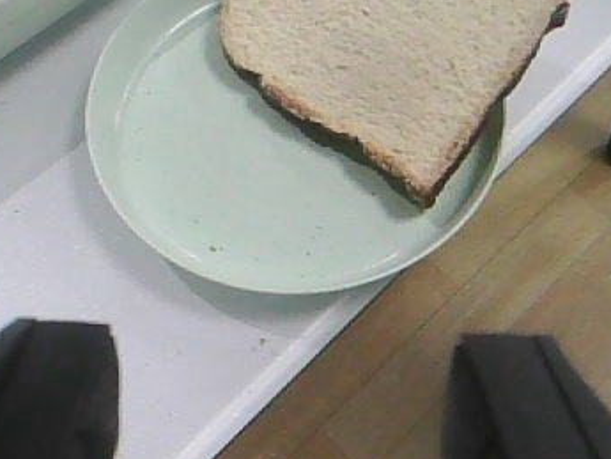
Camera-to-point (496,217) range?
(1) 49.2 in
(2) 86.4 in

1

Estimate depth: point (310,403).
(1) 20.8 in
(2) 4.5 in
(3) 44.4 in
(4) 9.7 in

3

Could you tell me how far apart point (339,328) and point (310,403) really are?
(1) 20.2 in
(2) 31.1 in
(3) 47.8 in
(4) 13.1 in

2

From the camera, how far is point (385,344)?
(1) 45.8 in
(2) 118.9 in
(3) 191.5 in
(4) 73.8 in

1

